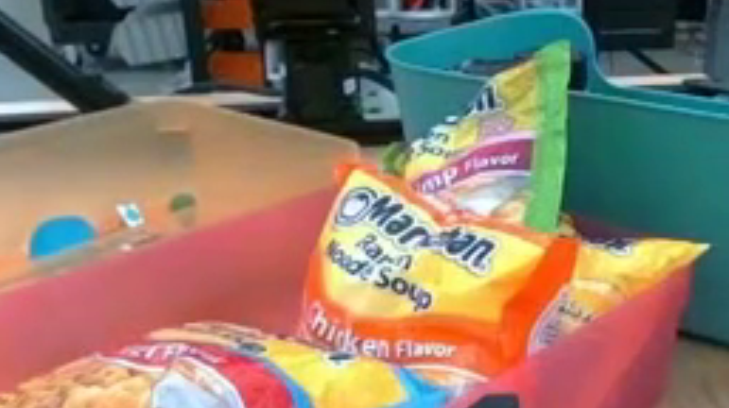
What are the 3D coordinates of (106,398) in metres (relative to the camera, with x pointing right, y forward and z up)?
(-0.072, 0.279, -0.056)

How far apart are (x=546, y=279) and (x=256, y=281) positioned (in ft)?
0.58

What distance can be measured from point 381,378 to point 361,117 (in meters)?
0.47

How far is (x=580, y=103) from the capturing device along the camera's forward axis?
40.0 centimetres

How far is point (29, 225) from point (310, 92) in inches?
9.19

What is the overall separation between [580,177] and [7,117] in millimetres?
638

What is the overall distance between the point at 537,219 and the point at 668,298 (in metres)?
0.06

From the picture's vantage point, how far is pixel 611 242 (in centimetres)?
35.8

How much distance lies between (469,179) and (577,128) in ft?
0.21

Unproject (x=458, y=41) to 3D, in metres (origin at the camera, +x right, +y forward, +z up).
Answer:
(0.059, 0.563, 0.098)

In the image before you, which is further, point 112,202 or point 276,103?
point 276,103

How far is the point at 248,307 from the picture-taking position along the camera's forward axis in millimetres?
441

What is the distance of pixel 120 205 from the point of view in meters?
0.62

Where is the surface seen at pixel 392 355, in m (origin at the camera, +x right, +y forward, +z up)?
(0.011, 0.320, -0.053)

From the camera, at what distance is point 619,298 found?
1.098 ft

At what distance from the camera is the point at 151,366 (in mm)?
289

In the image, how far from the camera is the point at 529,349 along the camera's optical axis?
12.28 inches

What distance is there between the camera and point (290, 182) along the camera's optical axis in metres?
0.56

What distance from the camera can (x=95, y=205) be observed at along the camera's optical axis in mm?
612
